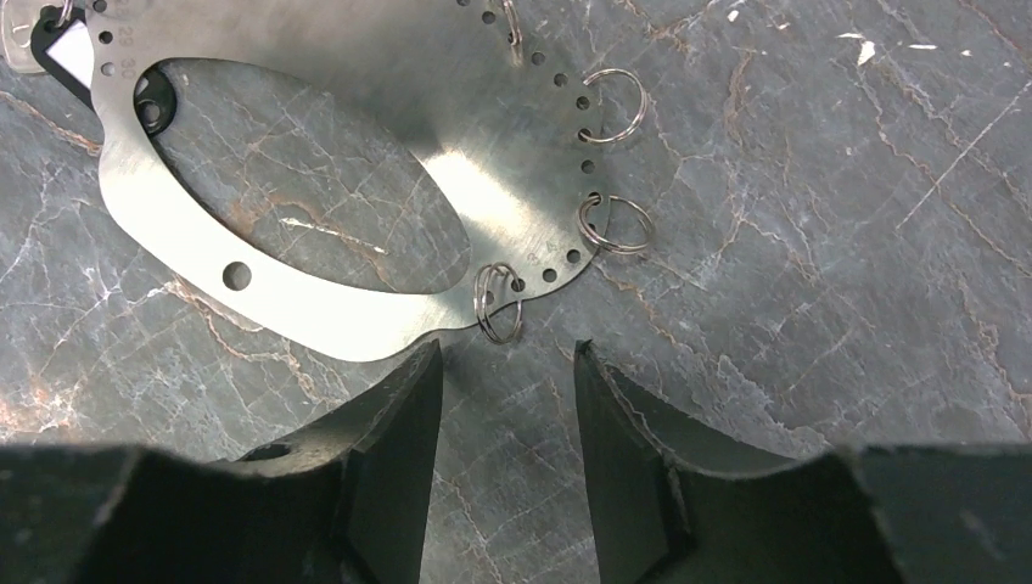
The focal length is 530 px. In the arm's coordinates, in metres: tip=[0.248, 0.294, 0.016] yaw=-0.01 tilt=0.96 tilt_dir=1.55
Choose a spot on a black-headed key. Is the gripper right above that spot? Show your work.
Black-headed key: at (61, 51)
Where the gripper would land: (507, 352)
Gap right in the image ≈ -0.136 m
Gap up in the image ≈ 0.092 m
Image right, in the arm's axes = (cos(yaw), sin(yaw)) = (cos(-0.01), sin(-0.01)) = (1.000, -0.010)
Image up, in the arm's axes = (-sin(yaw), cos(yaw)) = (0.010, 1.000)
Move = gap right × image right + gap up × image up = -0.136 × (1.000, -0.010) + 0.092 × (0.010, 1.000) = (-0.135, 0.093) m
Target = tip + move = (0.248, 0.294) + (-0.135, 0.093) = (0.113, 0.387) m
Length of the move = √((-0.135)² + 0.093²) = 0.164 m
Lined up (within 0.02 m)? 0.164 ≥ 0.02, so no
